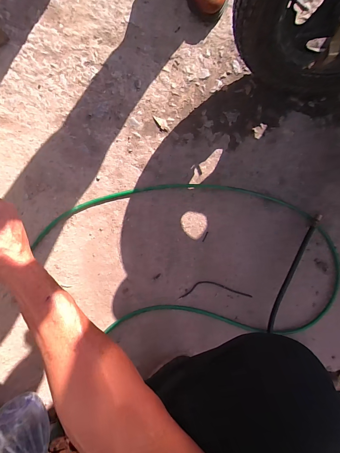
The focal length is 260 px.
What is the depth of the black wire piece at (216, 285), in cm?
59.0
